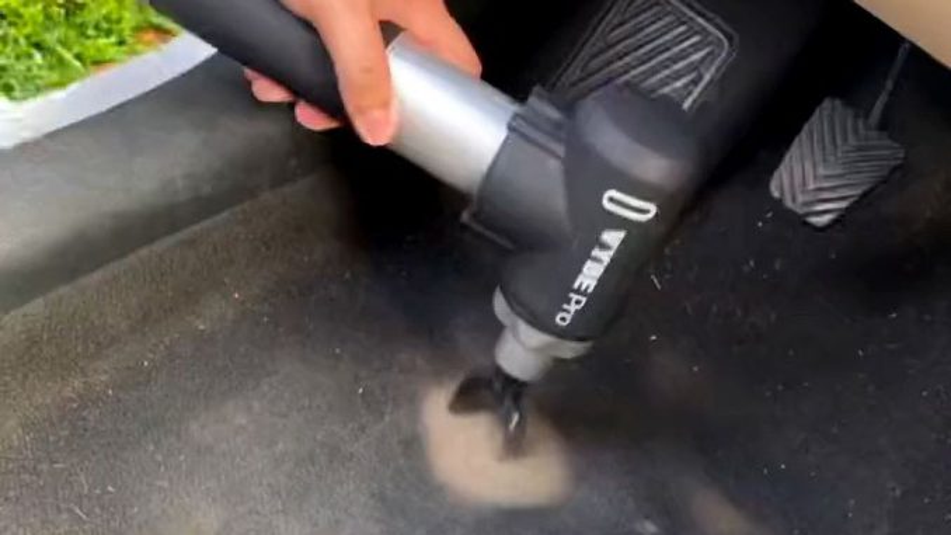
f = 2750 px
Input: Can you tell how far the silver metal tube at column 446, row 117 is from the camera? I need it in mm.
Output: 1426 millimetres
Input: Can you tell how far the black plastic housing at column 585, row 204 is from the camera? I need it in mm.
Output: 1421 millimetres
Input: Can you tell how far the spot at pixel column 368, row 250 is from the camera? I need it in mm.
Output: 1638 millimetres
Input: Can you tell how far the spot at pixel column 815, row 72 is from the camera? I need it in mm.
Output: 1745 millimetres
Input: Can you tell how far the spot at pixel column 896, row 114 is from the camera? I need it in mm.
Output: 1740 millimetres
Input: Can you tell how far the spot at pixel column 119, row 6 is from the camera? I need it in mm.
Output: 1595 millimetres
